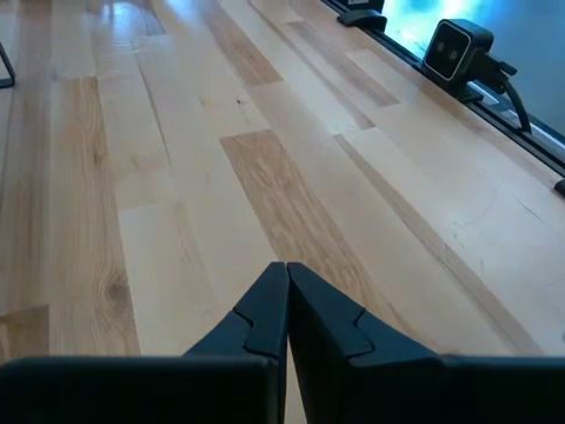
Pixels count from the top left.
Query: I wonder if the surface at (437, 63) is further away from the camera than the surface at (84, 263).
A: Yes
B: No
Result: A: Yes
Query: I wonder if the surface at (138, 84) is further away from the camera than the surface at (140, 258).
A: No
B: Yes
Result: B: Yes
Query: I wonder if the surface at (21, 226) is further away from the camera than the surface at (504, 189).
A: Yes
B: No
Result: B: No
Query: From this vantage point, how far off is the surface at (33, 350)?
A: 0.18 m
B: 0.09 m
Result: A: 0.18 m
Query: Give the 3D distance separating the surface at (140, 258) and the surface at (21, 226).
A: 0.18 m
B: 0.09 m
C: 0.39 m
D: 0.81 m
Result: B: 0.09 m
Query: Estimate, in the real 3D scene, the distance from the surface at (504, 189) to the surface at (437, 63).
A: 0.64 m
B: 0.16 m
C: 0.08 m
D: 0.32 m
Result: B: 0.16 m
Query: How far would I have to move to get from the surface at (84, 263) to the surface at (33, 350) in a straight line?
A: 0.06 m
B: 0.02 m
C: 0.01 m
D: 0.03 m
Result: A: 0.06 m
